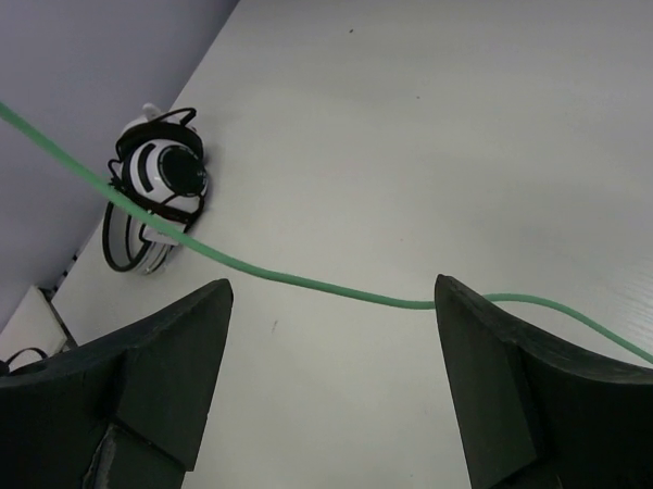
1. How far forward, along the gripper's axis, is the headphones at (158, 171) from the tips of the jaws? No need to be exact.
28 cm.
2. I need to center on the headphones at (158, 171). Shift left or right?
Left.
